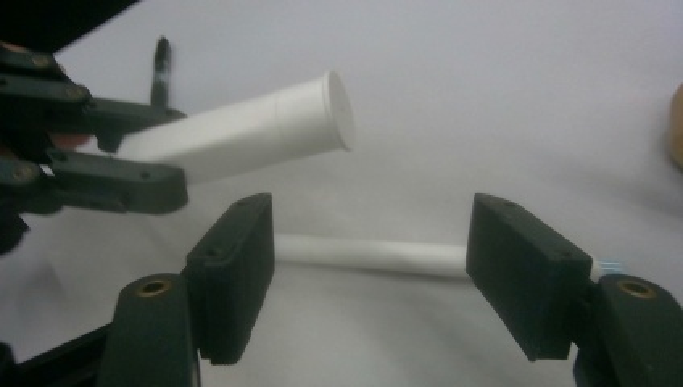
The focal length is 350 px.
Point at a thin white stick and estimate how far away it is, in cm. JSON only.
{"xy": [371, 257], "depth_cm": 16.0}
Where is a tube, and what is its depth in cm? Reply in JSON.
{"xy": [250, 134], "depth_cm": 11.6}
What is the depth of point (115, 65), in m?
0.351
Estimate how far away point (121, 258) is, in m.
0.200
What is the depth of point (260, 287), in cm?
8.0
